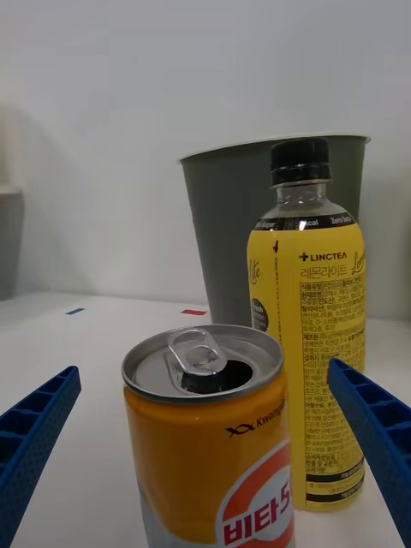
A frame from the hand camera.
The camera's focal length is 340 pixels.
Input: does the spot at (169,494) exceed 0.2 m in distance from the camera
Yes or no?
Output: No.
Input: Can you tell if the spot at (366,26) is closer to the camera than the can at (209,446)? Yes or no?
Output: No.
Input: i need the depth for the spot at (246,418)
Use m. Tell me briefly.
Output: The spot at (246,418) sits 0.087 m from the camera.
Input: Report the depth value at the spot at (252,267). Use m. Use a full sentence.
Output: Along the camera's viewing axis, the spot at (252,267) is 0.180 m out.
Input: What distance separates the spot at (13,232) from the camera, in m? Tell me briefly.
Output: The depth of the spot at (13,232) is 0.875 m.
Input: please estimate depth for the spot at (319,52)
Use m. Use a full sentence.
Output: In this image, the depth of the spot at (319,52) is roughly 0.421 m.
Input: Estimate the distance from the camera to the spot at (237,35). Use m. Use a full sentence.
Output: In this image, the depth of the spot at (237,35) is roughly 0.467 m.
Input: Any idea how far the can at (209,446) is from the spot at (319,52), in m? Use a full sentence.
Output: The estimated distance from the spot at (319,52) to the can at (209,446) is 0.489 m.
